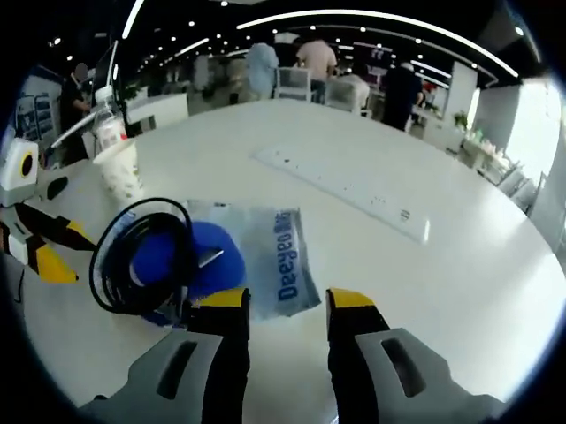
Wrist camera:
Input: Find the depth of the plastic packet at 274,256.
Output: Roughly 146 millimetres
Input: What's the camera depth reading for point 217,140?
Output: Roughly 368 millimetres
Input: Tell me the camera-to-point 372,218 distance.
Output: Roughly 207 millimetres
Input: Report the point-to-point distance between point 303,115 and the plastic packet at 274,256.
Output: Roughly 557 millimetres
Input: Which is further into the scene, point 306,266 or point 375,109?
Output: Point 375,109
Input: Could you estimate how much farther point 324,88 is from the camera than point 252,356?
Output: Roughly 1932 millimetres
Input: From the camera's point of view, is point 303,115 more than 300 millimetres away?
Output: Yes
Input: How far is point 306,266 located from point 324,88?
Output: Roughly 2518 millimetres
